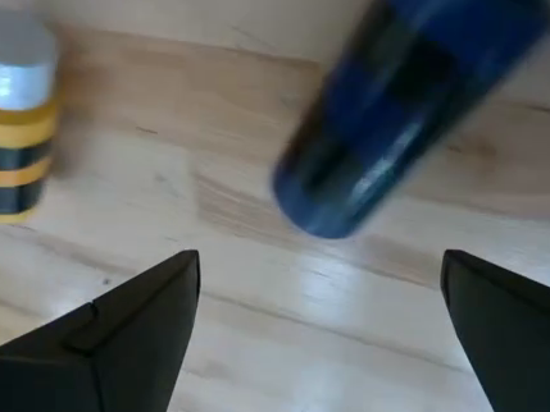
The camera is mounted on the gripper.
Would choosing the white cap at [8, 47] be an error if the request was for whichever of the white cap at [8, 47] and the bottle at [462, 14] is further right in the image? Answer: yes
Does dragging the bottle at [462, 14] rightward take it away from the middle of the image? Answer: yes
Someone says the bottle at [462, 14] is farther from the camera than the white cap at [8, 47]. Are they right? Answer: no
